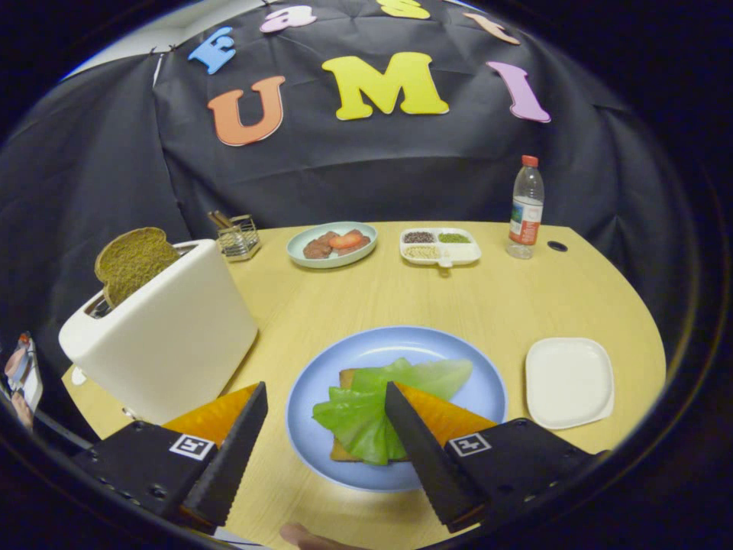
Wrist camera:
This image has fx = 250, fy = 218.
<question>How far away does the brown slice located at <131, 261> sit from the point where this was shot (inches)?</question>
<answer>6.0 in, roughly.</answer>
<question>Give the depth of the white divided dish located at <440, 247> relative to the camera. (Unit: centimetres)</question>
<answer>The depth is 48.8 cm.</answer>
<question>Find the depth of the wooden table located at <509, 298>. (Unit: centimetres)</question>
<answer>It's 35.0 cm away.</answer>
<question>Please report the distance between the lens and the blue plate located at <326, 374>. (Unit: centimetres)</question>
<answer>Maybe 24.1 cm.</answer>
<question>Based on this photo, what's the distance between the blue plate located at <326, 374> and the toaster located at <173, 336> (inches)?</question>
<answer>I get 6.5 in.</answer>
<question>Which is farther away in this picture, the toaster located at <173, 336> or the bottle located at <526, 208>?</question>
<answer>My answer is the bottle.</answer>
